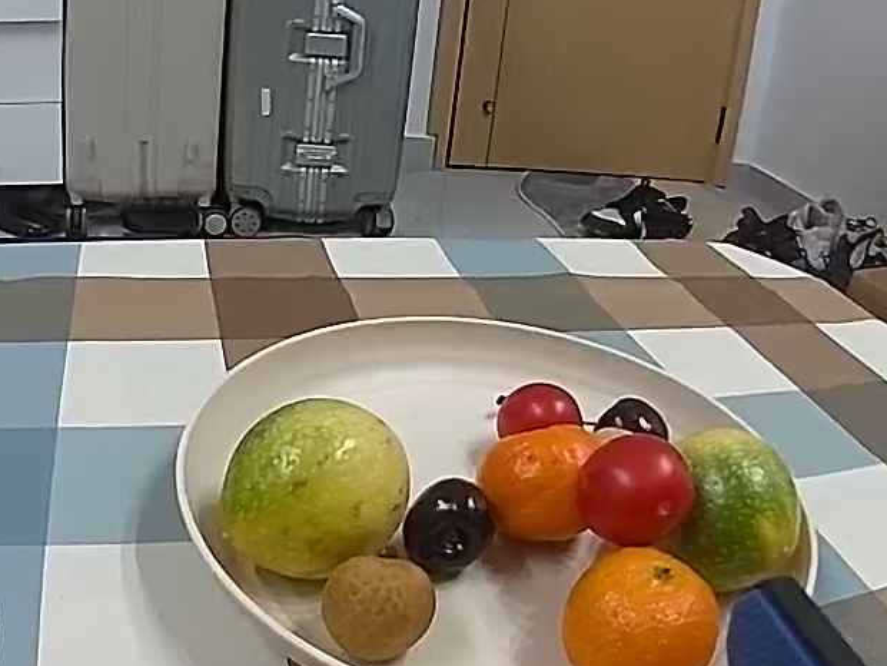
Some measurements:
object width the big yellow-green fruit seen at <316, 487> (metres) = 0.055
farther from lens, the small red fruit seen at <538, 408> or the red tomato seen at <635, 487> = small red fruit
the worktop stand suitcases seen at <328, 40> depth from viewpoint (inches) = 70.2
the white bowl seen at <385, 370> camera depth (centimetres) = 38.8
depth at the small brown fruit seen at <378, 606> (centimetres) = 24.1
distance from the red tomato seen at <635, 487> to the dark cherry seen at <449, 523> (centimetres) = 6.2
